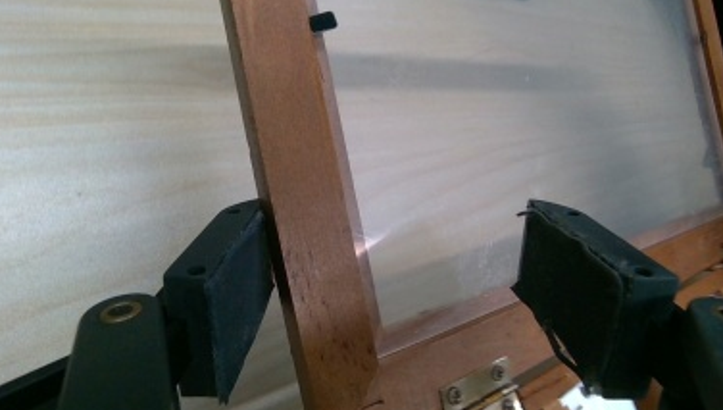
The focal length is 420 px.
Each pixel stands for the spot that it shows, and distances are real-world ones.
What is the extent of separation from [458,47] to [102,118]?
0.647 ft

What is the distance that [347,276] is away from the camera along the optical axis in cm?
8.4

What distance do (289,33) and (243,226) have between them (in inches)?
1.62

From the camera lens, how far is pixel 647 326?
0.215 feet

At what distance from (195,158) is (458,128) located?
0.14m

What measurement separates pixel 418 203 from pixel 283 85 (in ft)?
0.38

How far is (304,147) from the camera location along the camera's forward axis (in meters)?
0.08

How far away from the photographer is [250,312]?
0.08 m

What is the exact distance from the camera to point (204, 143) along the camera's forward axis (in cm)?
15.3

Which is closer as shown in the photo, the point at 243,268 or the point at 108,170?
the point at 243,268

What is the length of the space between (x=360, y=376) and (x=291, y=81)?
0.06 m

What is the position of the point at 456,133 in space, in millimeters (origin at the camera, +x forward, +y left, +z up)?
(220, -50, 37)

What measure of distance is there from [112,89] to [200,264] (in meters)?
0.11

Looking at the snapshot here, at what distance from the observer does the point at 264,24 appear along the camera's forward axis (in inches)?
3.32

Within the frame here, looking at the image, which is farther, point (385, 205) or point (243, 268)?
point (385, 205)

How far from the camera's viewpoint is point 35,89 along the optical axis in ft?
0.44

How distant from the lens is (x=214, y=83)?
0.539 feet

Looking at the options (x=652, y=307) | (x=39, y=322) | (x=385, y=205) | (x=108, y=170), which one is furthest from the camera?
(x=385, y=205)

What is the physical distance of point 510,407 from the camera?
0.353 feet

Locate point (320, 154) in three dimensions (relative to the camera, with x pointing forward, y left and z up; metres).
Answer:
(0.086, 0.009, 0.010)

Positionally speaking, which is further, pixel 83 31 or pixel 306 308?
pixel 83 31

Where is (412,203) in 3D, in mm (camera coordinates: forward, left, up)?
(186, -23, 1)

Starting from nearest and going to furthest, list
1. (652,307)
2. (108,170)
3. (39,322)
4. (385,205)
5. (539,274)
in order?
(652,307) < (539,274) < (39,322) < (108,170) < (385,205)
